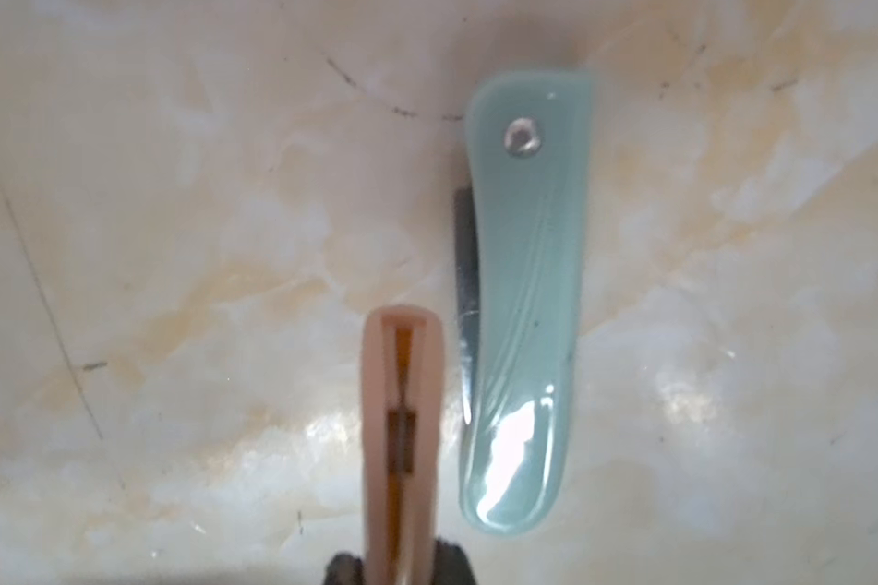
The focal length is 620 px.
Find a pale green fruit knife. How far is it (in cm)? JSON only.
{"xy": [519, 213], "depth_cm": 11.3}
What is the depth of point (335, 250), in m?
0.129
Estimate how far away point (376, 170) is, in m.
0.122
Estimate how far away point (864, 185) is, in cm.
11.2
